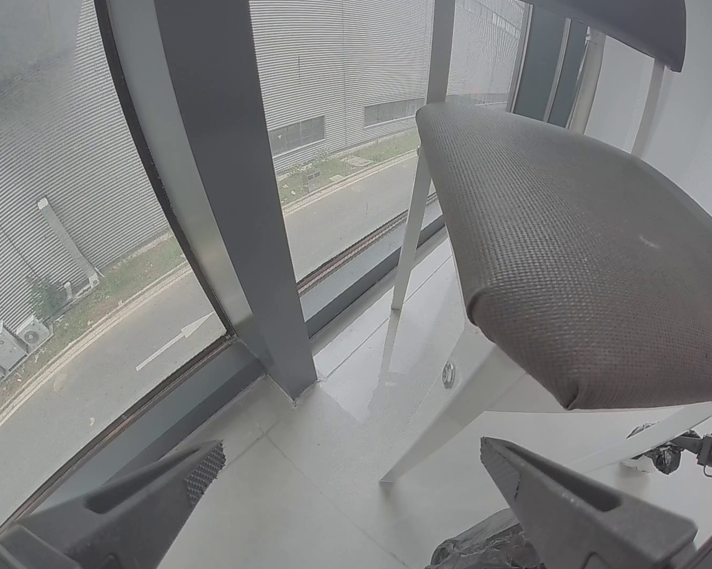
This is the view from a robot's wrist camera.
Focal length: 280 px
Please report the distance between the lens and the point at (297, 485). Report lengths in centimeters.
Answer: approx. 37.0 centimeters
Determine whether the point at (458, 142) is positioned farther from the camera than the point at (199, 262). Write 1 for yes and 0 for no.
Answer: 0
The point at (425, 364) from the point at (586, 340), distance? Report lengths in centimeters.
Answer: approx. 50.3 centimeters
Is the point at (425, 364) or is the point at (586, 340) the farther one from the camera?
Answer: the point at (425, 364)
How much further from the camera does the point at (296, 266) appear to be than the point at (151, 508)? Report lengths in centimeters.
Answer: approx. 52.6 centimeters
